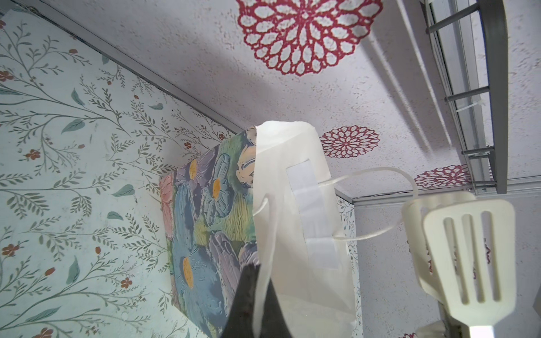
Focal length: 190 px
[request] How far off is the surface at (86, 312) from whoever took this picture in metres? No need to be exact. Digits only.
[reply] 0.26
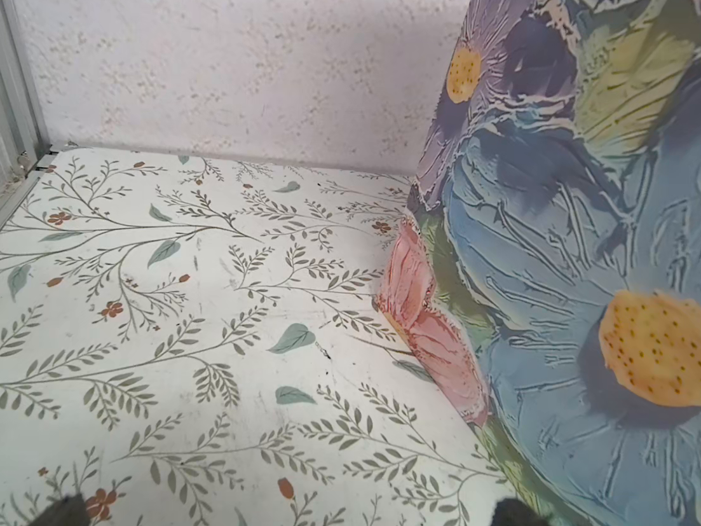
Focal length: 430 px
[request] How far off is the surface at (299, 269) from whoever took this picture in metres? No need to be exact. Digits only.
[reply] 0.31
